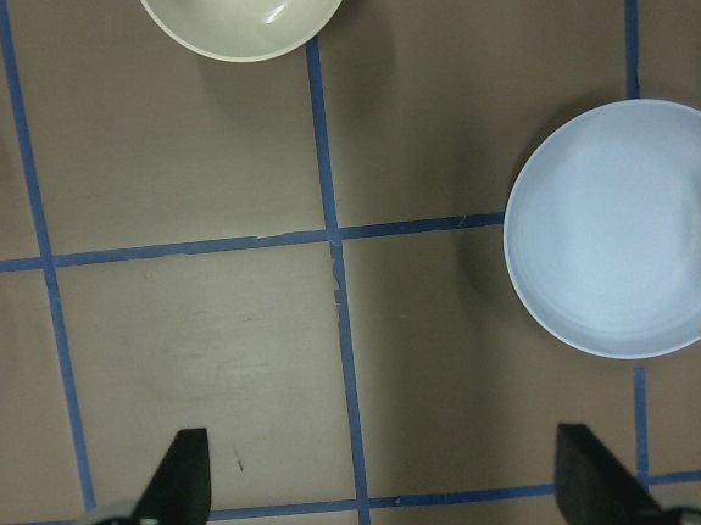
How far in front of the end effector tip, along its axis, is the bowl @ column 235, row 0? Roughly 11.5 in.
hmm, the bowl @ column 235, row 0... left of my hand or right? Left.
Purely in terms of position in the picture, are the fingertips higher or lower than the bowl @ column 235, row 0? Lower.
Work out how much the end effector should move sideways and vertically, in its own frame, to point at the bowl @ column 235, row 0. 3.5 in left, 8.0 in up.
